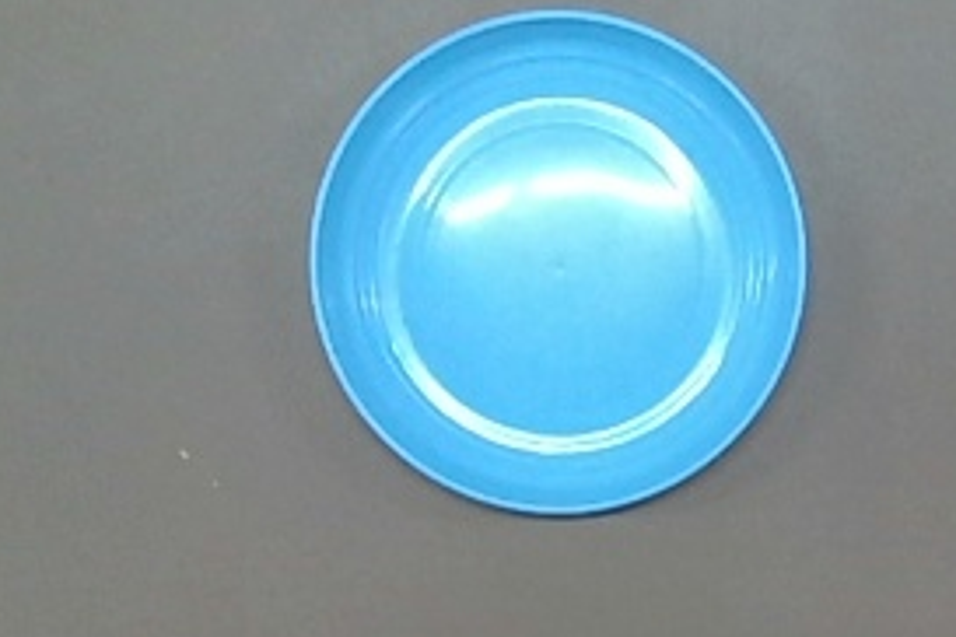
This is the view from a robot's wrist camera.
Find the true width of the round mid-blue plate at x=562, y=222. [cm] 19.6
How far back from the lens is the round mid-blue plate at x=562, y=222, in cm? 55.4
